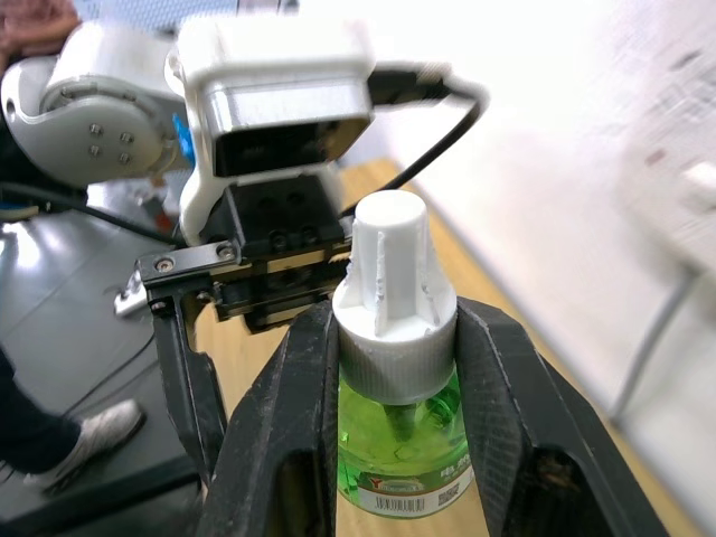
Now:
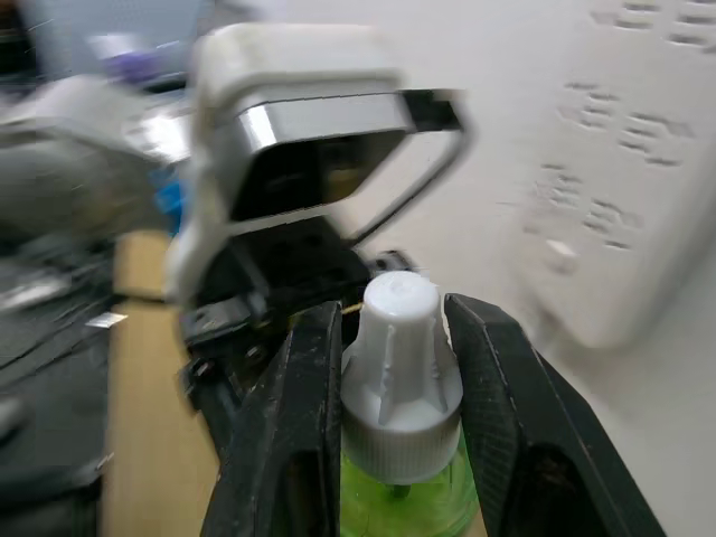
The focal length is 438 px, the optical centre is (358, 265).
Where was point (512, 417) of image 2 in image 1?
on the gripper
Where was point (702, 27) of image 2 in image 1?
out of view
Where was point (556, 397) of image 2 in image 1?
on the gripper
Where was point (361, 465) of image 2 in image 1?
on the gripper
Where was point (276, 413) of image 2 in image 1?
on the gripper
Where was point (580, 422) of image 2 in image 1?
on the gripper
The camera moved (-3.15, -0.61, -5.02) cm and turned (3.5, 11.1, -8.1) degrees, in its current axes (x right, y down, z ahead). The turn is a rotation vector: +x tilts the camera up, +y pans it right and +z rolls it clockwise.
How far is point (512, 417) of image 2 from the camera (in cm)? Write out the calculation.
Match in image 1: it moves with the camera, so can't triangulate
Depth by eye ≈ 6.2 cm
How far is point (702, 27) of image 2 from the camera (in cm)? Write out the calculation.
Match in image 1: out of view, so can't triangulate
Depth by eye ≈ 17.0 cm
